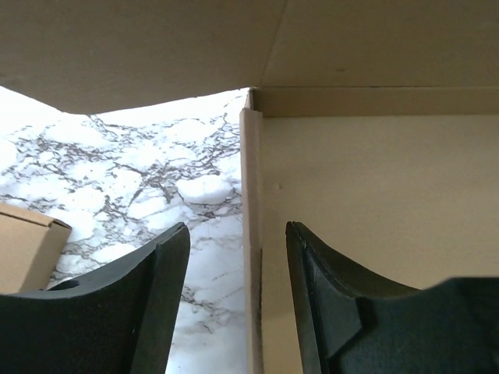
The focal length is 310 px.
> Does the TCP fall short of the brown cardboard box @ <369, 135> after 20cm along its heading? Format: JSON
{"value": false}
> Tell me whether the brown cardboard box @ <369, 135> sits left of the fingers. Format: JSON
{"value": false}
